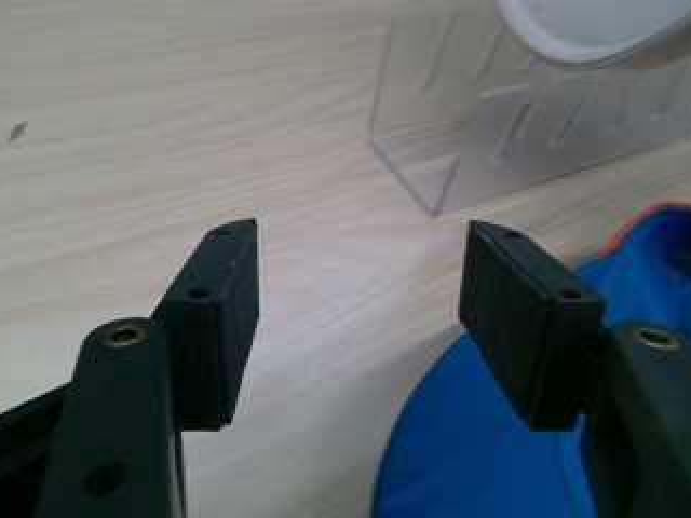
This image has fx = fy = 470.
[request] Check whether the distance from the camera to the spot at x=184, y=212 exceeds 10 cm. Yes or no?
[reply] yes
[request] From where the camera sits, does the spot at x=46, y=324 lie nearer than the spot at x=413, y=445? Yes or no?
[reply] no
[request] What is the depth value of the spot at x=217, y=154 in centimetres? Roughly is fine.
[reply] 24
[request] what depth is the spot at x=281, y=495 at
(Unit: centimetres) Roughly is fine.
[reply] 14
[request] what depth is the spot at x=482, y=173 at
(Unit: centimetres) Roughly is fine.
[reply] 22
